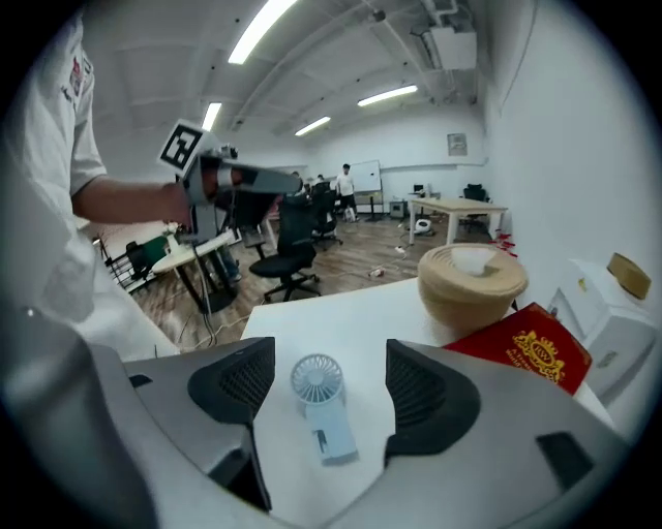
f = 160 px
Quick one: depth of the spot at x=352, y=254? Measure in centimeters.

It's 253.8 centimeters away.

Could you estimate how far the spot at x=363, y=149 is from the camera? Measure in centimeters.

Roughly 421.8 centimeters.

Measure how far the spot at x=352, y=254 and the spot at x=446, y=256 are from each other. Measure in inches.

That's roughly 90.9 inches.

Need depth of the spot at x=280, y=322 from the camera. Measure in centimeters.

Its depth is about 33.7 centimeters.

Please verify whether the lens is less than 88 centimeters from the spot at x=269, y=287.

nope

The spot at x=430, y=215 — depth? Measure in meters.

Its depth is about 3.977 meters.

